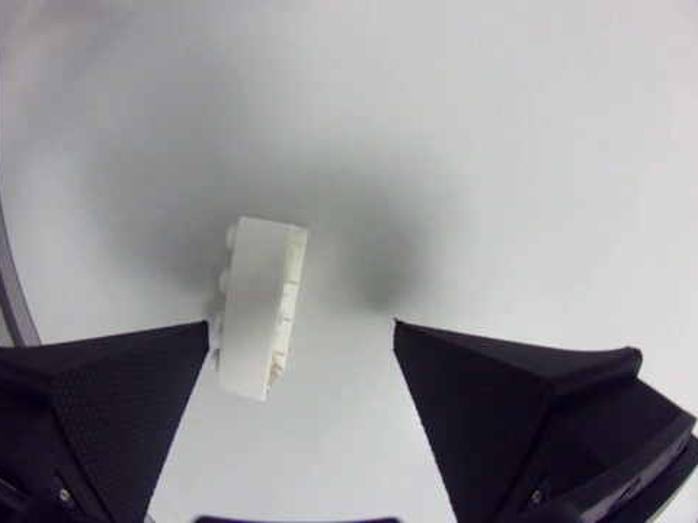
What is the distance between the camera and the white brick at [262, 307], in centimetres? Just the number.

10.8

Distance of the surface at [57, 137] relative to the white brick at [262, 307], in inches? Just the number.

7.1

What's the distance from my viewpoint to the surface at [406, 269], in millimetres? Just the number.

135

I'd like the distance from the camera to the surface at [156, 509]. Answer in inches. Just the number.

5.9

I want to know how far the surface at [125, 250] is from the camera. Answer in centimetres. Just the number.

13.9

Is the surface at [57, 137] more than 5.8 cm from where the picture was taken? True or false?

True

